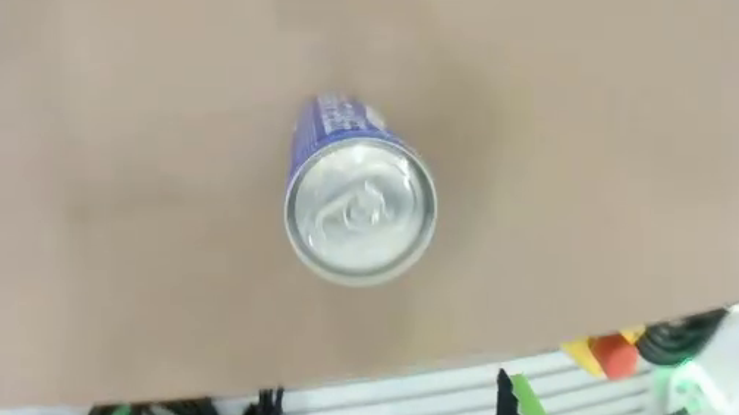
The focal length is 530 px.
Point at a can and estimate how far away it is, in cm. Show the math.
Location: (359, 200)
Edge pixels: (288, 182), (436, 202)
Size in the image = √((436 − 288)² + (202 − 182)²) = 149 px
True size ≈ 5.1 cm
Distance from the camera = focal length × true size / size in the image = 530 × 5.1 / 149 = 18.1 cm
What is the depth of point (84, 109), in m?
0.284
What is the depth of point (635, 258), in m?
0.338
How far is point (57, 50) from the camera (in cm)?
26.9
